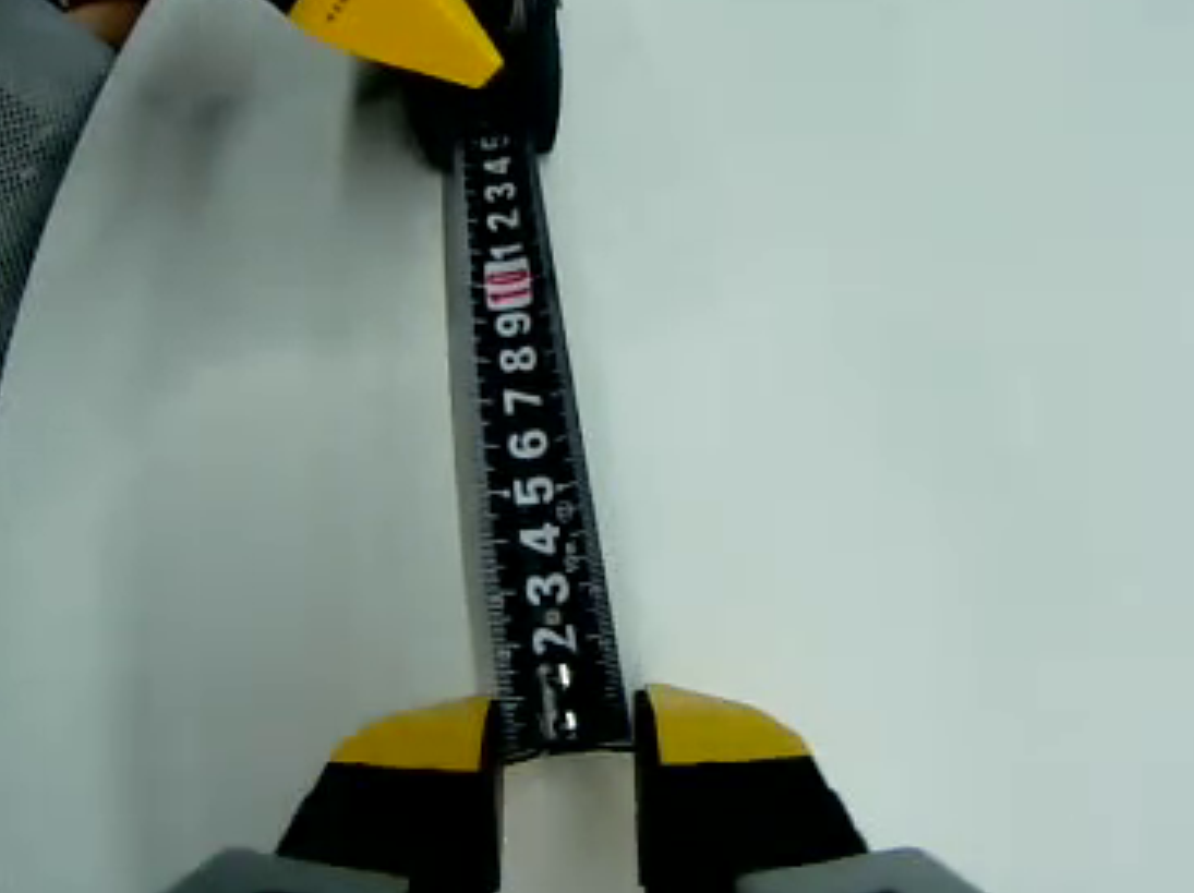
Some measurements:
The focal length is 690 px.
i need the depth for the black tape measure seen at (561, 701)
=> Estimated at 11.4 centimetres.
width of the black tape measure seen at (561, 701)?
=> About 2.1 centimetres across.
